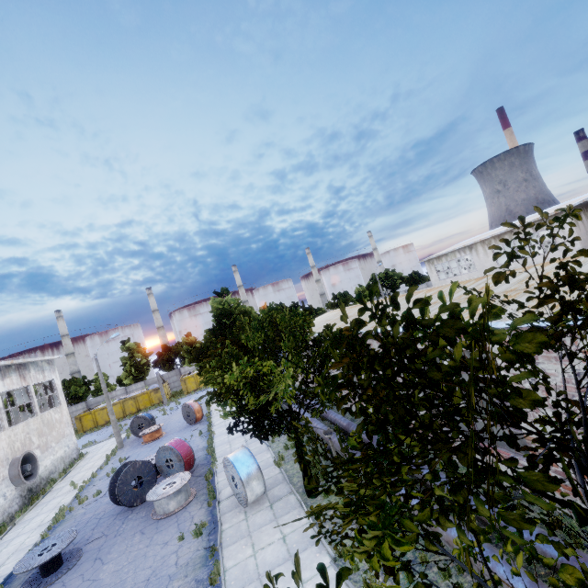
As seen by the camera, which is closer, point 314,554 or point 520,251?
point 520,251

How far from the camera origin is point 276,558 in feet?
29.6

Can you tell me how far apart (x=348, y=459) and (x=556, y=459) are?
2900 millimetres

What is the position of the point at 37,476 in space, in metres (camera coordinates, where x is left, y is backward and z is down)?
(18.19, -20.83, 12.92)

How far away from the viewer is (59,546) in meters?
12.0

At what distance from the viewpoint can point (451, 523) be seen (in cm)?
164

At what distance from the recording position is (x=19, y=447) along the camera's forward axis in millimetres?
20953

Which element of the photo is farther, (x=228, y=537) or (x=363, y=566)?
(x=228, y=537)

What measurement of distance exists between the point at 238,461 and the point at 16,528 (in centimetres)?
1630

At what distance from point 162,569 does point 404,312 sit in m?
13.1

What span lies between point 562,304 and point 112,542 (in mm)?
17784

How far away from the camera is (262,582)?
27.3 ft

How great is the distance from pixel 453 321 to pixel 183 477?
662 inches

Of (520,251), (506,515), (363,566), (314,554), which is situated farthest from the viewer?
(314,554)

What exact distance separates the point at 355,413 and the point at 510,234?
1311 inches

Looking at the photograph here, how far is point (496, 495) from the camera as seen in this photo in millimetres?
1709

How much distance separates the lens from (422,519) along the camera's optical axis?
1.70 meters

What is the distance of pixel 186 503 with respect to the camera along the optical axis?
541 inches

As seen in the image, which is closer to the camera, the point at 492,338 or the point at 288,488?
the point at 492,338

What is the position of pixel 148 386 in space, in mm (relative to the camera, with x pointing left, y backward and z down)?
(24580, -49625, 15585)

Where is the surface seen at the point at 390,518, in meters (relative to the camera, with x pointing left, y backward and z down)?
(-0.58, -1.76, 1.35)

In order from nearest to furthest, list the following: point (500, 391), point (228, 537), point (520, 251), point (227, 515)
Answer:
point (500, 391) → point (520, 251) → point (228, 537) → point (227, 515)

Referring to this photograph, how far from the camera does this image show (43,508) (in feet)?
61.8
